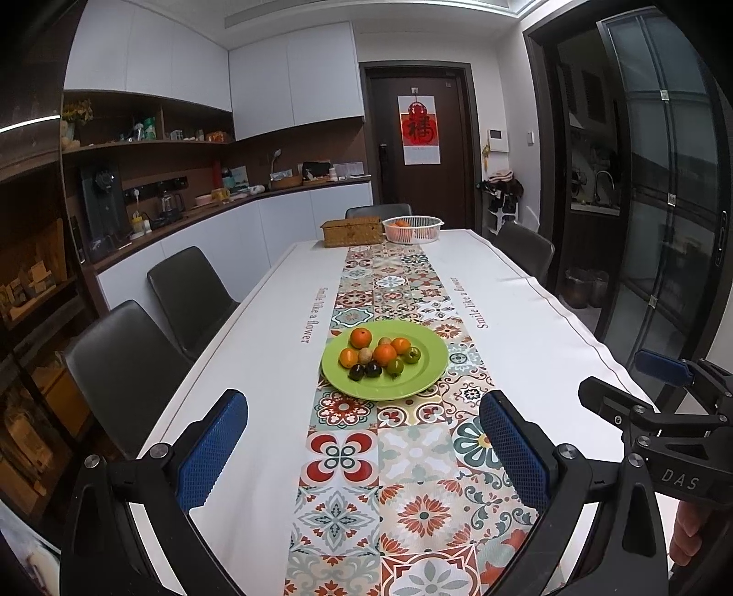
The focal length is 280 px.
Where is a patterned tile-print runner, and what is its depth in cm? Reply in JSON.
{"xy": [408, 504], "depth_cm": 26.2}
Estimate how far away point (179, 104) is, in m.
1.087
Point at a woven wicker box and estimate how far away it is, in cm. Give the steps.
Pixel: (360, 230)
Edge pixels: (324, 234), (381, 229)
Apparent size = √((381 - 324)² + (234 - 229)²) = 57 px
Real size ≈ 24.6 cm
Distance from the camera = focal length × real size / apparent size = 280 × 24.6 / 57 = 120.8 cm
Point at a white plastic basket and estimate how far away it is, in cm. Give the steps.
Pixel: (421, 230)
Edge pixels: (385, 229), (439, 229)
Apparent size = 439 - 385 = 54 px
Real size ≈ 22.8 cm
Distance from the camera = focal length × real size / apparent size = 280 × 22.8 / 54 = 118.2 cm
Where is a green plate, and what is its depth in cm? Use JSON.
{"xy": [421, 375], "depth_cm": 43.5}
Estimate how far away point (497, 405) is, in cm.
9.6
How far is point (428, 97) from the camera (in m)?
1.932
